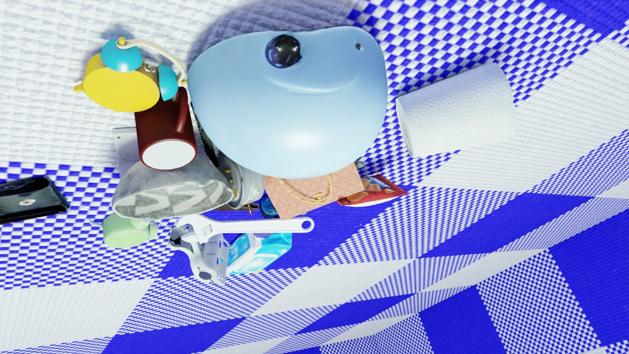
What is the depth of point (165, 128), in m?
0.56
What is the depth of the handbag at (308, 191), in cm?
85.2
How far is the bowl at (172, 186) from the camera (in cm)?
70.1
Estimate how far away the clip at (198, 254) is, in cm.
95.6
